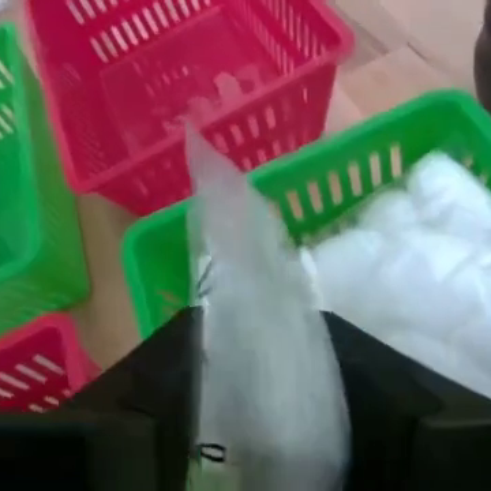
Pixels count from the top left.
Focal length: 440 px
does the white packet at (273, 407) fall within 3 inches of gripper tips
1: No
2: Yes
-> 2
